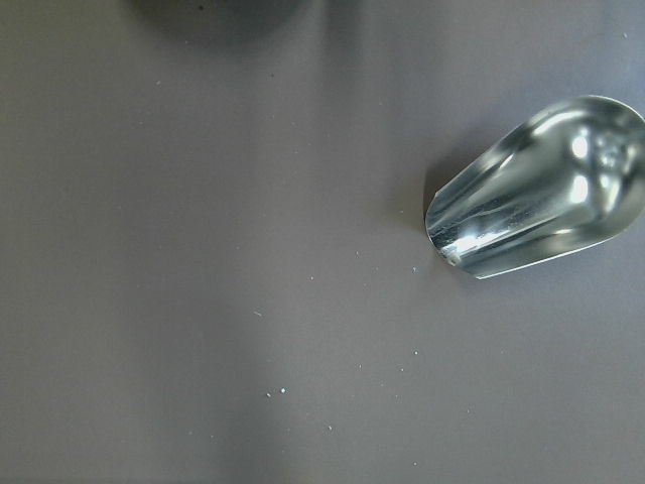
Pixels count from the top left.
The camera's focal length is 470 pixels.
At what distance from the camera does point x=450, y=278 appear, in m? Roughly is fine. Around 0.34 metres.
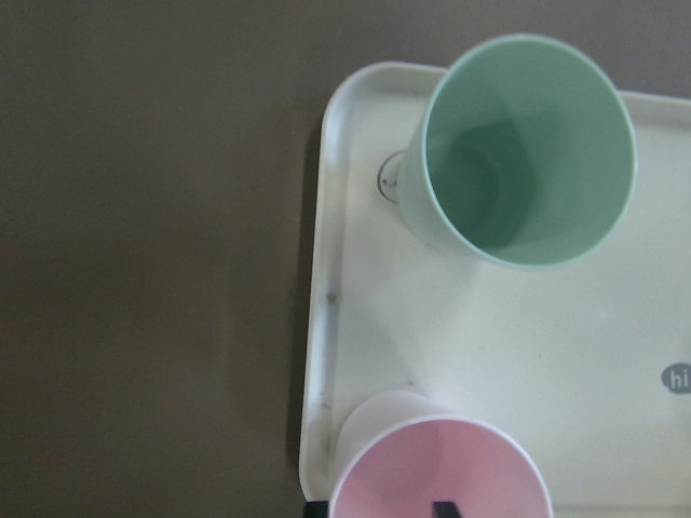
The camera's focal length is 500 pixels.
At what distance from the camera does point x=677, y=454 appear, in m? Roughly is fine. Around 0.27 metres.
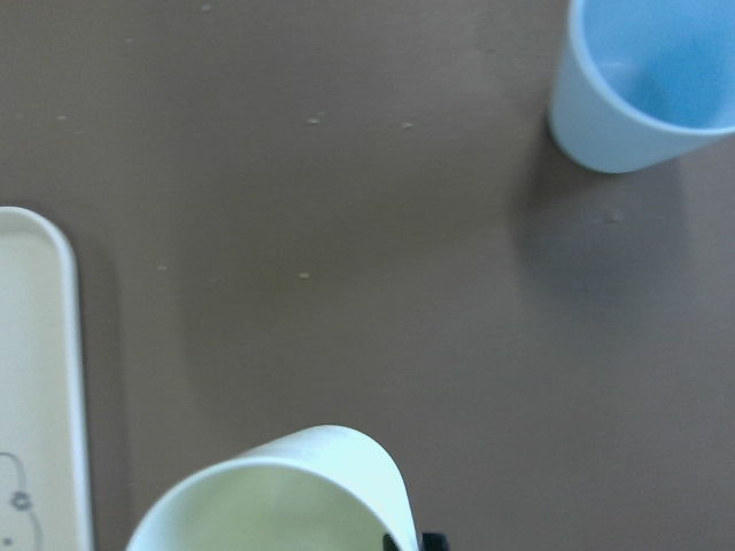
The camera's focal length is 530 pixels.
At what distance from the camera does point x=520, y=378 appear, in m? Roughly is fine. Around 0.24 metres.
